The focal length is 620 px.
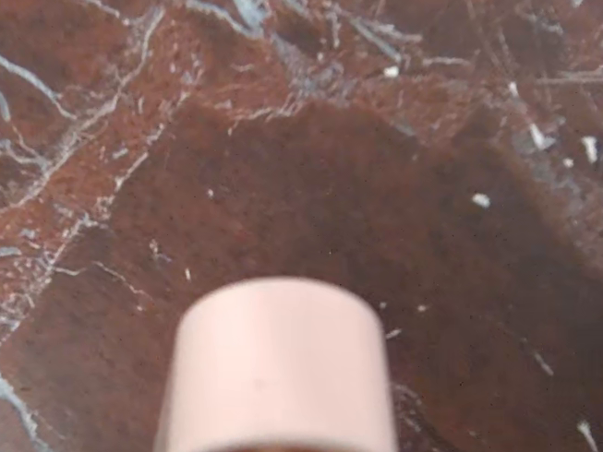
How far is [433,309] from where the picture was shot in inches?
5.31

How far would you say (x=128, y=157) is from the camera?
123 millimetres

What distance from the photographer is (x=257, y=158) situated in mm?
130

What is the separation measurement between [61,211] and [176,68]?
3.6 cm

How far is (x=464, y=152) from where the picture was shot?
0.142 m

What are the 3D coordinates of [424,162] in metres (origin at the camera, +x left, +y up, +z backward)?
(-0.023, 0.011, -0.139)

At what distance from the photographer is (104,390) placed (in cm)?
11.5

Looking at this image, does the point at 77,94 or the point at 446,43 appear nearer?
the point at 77,94

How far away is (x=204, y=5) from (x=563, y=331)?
0.097m

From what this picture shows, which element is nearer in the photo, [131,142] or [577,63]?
[131,142]

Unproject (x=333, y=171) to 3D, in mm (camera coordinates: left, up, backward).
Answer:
(-5, 10, -134)

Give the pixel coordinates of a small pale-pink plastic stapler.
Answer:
(274,382)

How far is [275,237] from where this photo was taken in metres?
0.129

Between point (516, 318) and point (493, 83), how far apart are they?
0.046 metres

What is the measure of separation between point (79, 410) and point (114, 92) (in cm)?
6.0

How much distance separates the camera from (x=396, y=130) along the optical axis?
139mm

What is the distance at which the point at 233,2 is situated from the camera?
134mm
